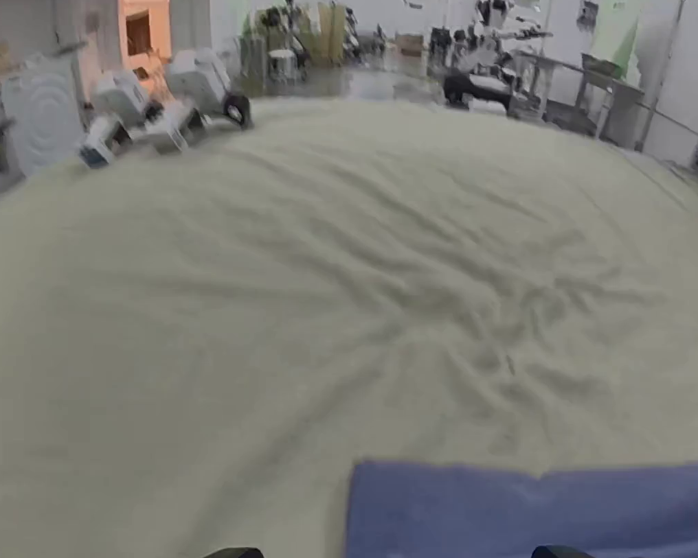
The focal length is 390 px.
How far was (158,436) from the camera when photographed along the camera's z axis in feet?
0.610

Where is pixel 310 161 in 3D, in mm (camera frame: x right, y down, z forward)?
(-54, -164, 533)

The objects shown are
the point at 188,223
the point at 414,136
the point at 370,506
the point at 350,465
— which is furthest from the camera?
the point at 414,136

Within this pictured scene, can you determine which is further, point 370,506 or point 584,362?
point 584,362

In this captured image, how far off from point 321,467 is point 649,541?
179 mm

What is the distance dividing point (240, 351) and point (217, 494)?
95mm

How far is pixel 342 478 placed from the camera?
0.167m

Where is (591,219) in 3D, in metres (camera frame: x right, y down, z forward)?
(0.297, -0.091, 0.427)

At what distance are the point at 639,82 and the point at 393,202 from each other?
3.950 m

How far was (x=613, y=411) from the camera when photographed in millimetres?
190

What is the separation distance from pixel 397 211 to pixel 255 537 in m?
0.323

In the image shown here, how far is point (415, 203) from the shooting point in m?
0.414

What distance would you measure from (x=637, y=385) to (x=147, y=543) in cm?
30.6

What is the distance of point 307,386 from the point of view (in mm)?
212

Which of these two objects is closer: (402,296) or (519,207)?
(402,296)

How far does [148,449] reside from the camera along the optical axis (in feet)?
0.590

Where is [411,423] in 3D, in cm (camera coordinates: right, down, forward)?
(3.2, 7.5, 19.0)

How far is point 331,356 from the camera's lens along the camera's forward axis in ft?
0.756

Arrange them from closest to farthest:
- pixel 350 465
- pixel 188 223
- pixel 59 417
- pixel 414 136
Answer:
pixel 350 465 < pixel 59 417 < pixel 188 223 < pixel 414 136

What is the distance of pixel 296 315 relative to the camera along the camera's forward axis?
0.263m

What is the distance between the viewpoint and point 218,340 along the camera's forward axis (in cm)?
24.5

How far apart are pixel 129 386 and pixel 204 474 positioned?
87 mm
